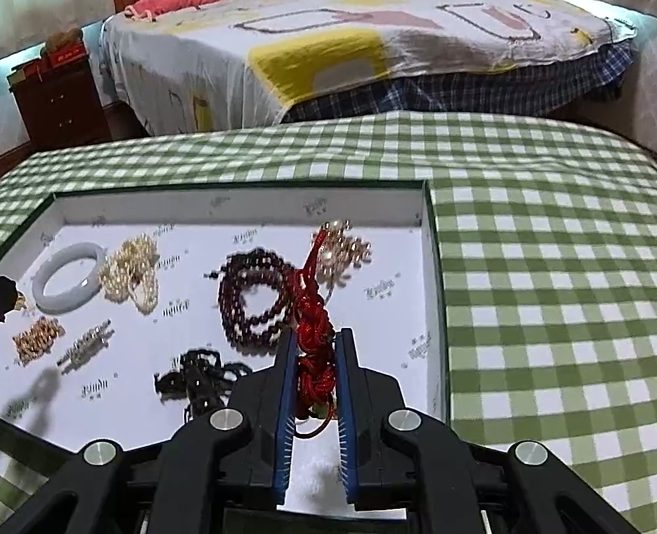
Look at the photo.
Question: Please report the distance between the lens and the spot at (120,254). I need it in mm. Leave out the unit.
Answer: 263

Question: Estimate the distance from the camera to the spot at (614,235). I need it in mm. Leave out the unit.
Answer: 261

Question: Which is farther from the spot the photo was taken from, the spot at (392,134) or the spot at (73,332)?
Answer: spot at (392,134)

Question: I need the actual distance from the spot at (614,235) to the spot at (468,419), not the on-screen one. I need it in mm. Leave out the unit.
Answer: 201

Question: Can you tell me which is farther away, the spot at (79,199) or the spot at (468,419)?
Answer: spot at (79,199)

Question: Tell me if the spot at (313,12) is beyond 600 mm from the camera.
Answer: yes

